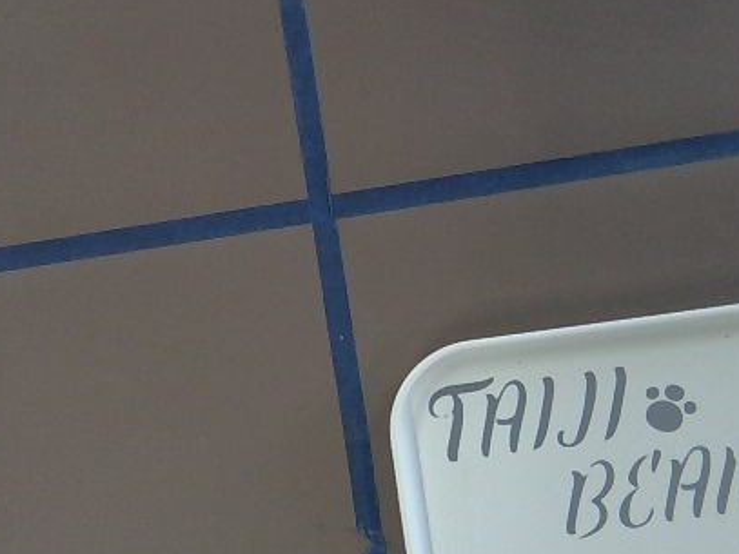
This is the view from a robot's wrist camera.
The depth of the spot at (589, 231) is 34.6 cm.
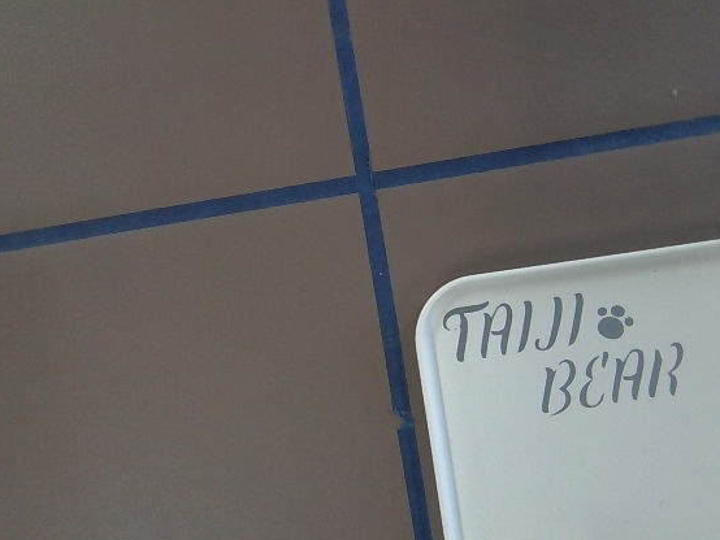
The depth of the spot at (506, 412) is 34.1 cm.
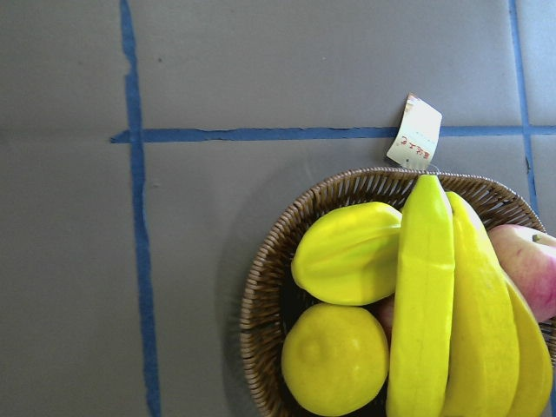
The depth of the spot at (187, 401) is 29.4 cm.
